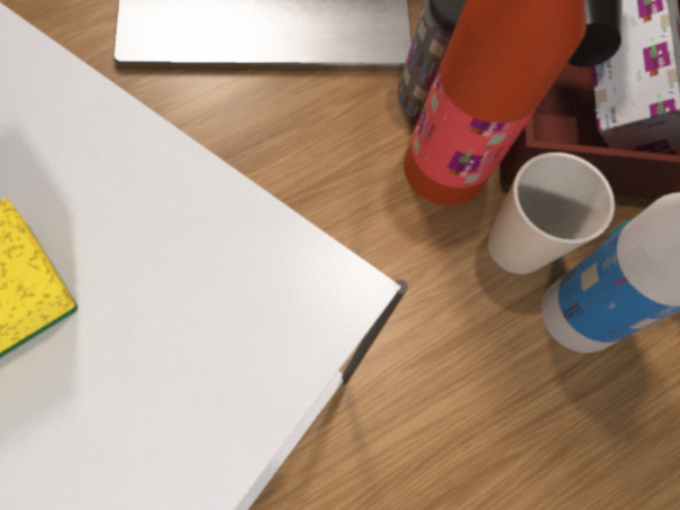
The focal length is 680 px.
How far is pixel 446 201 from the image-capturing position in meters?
0.702

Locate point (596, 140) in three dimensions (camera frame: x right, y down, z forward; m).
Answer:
(0.272, -0.122, 0.754)

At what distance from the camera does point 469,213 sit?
709 millimetres

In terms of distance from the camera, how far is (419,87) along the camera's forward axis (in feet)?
2.268

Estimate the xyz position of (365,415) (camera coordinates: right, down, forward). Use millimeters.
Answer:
(23, 145, 622)

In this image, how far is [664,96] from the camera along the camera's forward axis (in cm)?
66.8

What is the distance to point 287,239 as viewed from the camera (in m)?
0.387

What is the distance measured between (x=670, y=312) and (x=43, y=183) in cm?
46.3

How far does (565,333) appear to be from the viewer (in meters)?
0.647

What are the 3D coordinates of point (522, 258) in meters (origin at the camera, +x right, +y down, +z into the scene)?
(0.167, 0.004, 0.647)

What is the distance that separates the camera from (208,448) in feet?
1.119

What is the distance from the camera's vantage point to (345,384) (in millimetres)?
630

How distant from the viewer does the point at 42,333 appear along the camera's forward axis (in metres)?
0.352
